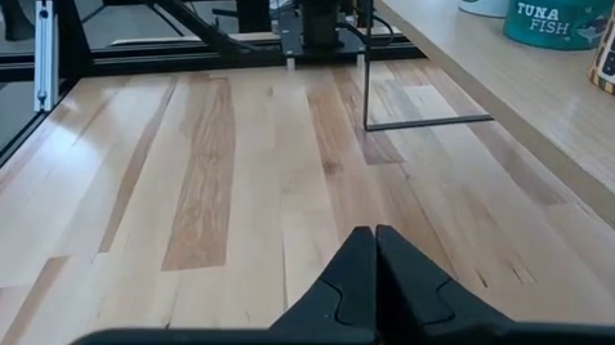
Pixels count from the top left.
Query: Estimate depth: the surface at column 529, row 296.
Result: 27.4 cm
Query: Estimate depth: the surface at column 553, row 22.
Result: 24.8 cm
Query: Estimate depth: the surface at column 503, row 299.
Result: 27.4 cm
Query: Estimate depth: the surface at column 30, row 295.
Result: 29.8 cm
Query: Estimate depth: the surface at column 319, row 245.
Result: 32.5 cm
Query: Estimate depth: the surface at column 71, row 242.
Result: 34.1 cm
